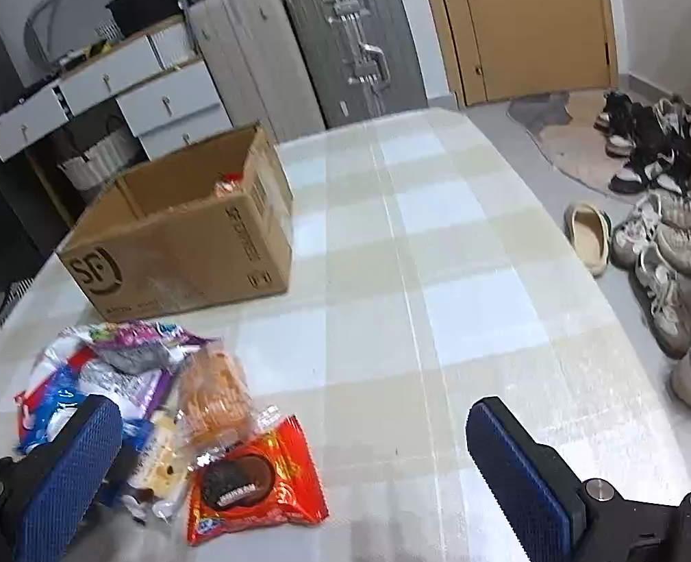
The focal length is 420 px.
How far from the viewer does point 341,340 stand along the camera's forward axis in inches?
11.28

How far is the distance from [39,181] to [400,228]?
182.3 centimetres

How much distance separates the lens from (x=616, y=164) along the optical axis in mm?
1157

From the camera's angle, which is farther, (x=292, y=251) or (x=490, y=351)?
(x=292, y=251)

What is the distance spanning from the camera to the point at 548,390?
8.50 inches

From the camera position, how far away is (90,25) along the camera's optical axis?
1.355m

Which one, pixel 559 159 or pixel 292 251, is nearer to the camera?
pixel 292 251

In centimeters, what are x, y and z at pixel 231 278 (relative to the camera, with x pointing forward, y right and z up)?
(32.8, -9.1, 0.2)

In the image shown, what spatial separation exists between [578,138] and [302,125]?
1.026m

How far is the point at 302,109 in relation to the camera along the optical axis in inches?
52.71

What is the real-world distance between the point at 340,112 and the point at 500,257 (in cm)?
113.4

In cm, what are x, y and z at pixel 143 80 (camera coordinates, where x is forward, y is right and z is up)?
(120.1, -66.9, 69.2)

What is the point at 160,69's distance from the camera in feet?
3.877

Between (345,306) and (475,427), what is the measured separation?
213 mm

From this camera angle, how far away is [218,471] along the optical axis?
0.640ft

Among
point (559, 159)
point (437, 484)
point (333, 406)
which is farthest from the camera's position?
point (559, 159)

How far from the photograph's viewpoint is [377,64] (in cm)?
119.5

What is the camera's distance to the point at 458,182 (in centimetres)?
40.6

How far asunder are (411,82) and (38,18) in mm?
1707

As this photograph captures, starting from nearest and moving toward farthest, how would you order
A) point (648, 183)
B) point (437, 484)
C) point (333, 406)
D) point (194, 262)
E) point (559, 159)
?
point (437, 484) → point (333, 406) → point (194, 262) → point (648, 183) → point (559, 159)

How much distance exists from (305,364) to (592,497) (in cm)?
22.9

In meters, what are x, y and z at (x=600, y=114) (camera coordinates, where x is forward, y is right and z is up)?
(1.352, 1.030, 0.647)

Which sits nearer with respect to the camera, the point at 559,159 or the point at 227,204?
the point at 227,204
